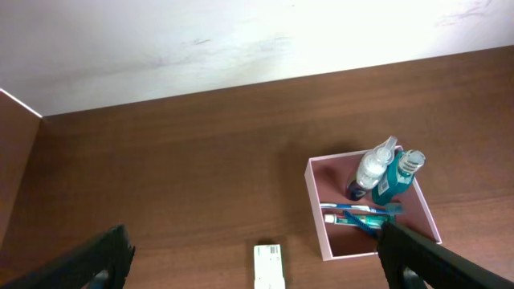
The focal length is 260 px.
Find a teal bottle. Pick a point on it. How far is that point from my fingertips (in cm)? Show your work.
Where the fingertips would meet: at (255, 237), depth ≈ 9.5 cm
Teal bottle: at (397, 180), depth ≈ 45.7 cm
Ahead = object depth − fingertip depth = 45.7 − 9.5 = 36.2 cm
Right of the fingertips ≈ 24.6 cm
Down from the fingertips ≈ 2.8 cm
Total distance = √(ahead² + right² + down²) = √(36.2² + 24.6² + 2.8²) = 43.9 cm
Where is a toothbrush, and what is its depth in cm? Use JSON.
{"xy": [348, 215], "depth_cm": 55.4}
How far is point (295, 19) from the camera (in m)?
0.585
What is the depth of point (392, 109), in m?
0.680
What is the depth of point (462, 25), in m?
0.661
